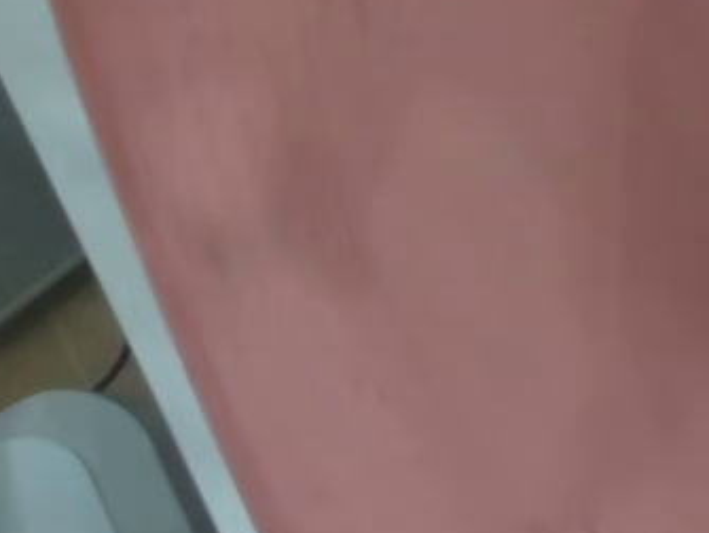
(1) Depth reading at the surface at (96, 250)? Use a full sentence.
Solution: Along the camera's viewing axis, the surface at (96, 250) is 0.4 m out.
(2) From this vantage point, how far off is the surface at (102, 343)? Use a full sentence.
Solution: Relative to the camera, the surface at (102, 343) sits at a depth of 1.3 m.
(3) Measure how much further back the surface at (83, 314) is relative to the surface at (130, 280). Use a full sentence.
Solution: How much farther the surface at (83, 314) is than the surface at (130, 280) from the camera: 1.0 m.
(4) distance camera the surface at (153, 411)
Use a full sentence.
Solution: From the look of it, the surface at (153, 411) is 0.8 m from the camera.
(5) what is distance of the surface at (96, 295) to the camera
Use a full sentence.
Solution: Relative to the camera, the surface at (96, 295) sits at a depth of 1.4 m.
(6) the depth at the surface at (11, 276)? Use a full sentence.
Solution: In this image, the depth of the surface at (11, 276) is roughly 1.3 m.
(7) I'm wondering how far the surface at (96, 250) is from the surface at (102, 343). Use a full sentence.
Solution: Between the surface at (102, 343) and the surface at (96, 250), the distance is 1.0 m.
